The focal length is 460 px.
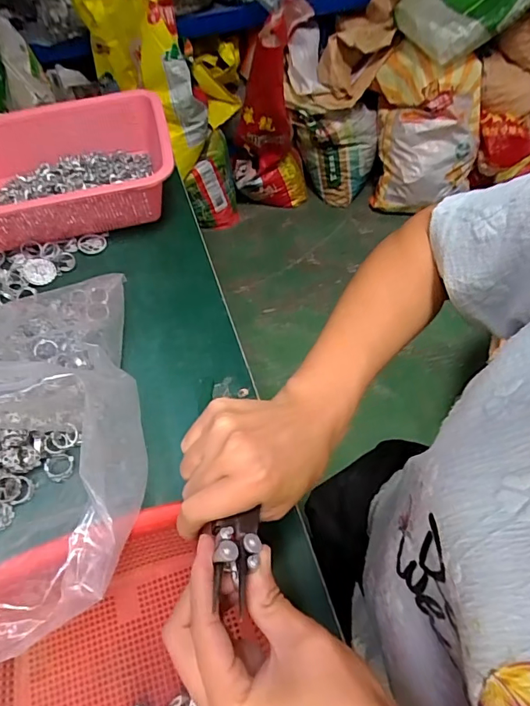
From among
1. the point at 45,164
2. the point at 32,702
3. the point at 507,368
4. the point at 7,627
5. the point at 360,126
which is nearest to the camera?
the point at 507,368

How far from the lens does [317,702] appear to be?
0.193 m

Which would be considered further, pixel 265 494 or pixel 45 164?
pixel 45 164

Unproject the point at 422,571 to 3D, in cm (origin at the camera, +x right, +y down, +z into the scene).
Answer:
(8.7, 12.3, 26.4)

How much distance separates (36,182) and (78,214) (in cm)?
12.4

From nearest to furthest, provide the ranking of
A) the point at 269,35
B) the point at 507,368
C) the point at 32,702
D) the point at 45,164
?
1. the point at 507,368
2. the point at 32,702
3. the point at 45,164
4. the point at 269,35

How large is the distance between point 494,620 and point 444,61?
165.8 centimetres

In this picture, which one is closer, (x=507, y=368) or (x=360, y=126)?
(x=507, y=368)

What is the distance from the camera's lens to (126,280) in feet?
1.750

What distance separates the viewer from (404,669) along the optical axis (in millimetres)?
316

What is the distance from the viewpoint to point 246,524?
0.818 feet

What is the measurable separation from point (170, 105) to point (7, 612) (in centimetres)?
148.7

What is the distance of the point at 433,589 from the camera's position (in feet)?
0.838

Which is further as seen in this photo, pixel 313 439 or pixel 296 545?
pixel 296 545

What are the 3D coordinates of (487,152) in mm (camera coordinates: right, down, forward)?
(757, -688, 1667)

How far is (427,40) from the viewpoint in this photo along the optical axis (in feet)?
4.652

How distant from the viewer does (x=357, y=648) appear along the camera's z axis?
16.38 inches

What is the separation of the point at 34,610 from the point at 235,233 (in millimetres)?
1612

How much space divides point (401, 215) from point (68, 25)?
122.7 cm

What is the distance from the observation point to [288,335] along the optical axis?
4.636 ft

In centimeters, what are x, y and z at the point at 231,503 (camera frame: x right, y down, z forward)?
(-1.9, 8.1, 24.5)

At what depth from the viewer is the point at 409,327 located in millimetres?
370

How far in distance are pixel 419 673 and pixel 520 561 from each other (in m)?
0.159
